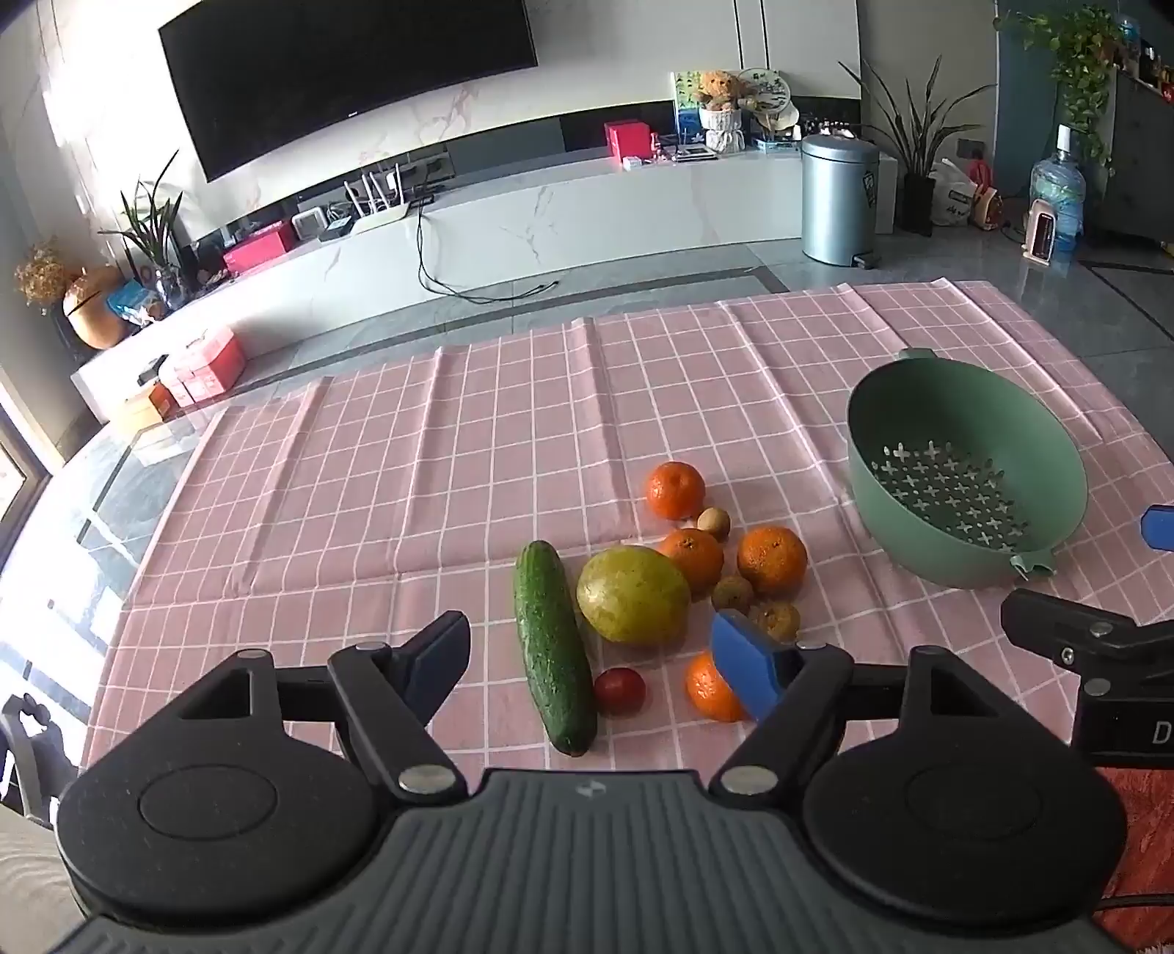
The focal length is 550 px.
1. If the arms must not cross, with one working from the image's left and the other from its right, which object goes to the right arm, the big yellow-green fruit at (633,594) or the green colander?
the green colander
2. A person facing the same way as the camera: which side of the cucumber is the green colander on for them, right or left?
right
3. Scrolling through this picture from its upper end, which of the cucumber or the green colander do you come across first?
the green colander
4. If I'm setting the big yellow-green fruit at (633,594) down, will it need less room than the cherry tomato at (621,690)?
no
